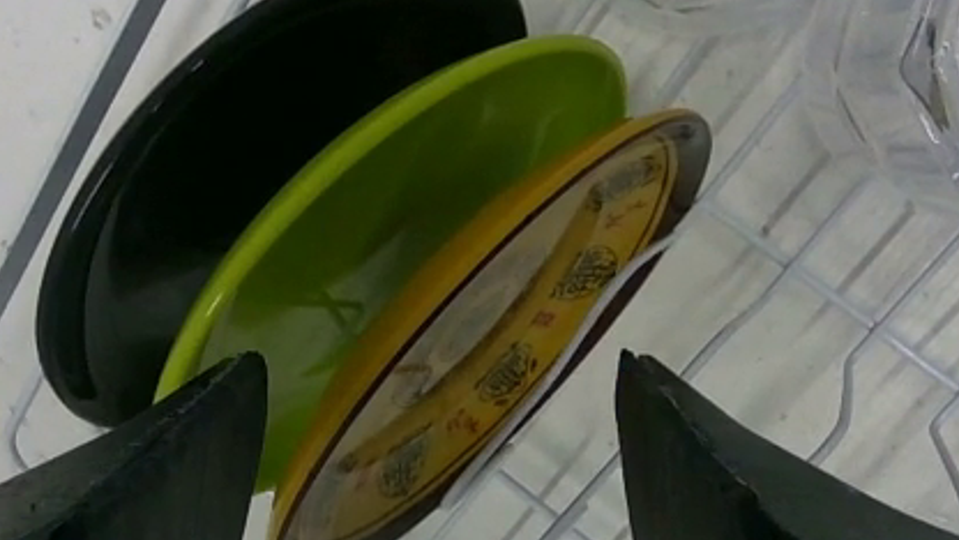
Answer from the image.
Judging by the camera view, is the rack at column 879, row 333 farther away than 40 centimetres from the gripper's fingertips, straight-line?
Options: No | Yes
No
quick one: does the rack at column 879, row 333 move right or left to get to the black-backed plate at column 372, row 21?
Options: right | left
left
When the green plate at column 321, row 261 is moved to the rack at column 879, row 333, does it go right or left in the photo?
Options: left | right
right
